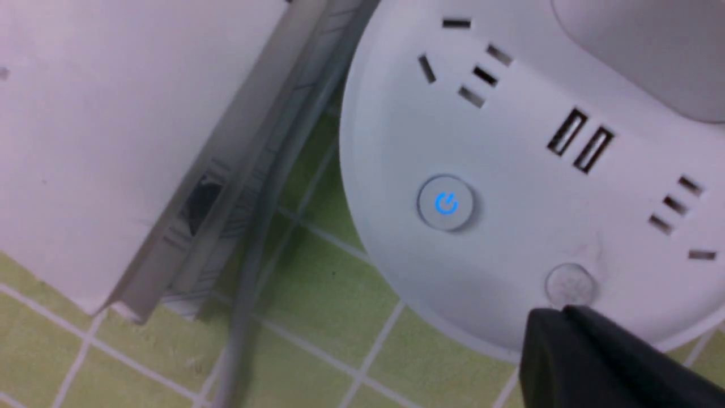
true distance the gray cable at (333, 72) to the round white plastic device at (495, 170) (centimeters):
6
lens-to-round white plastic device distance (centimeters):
14
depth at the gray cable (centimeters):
17
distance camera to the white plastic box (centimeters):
14
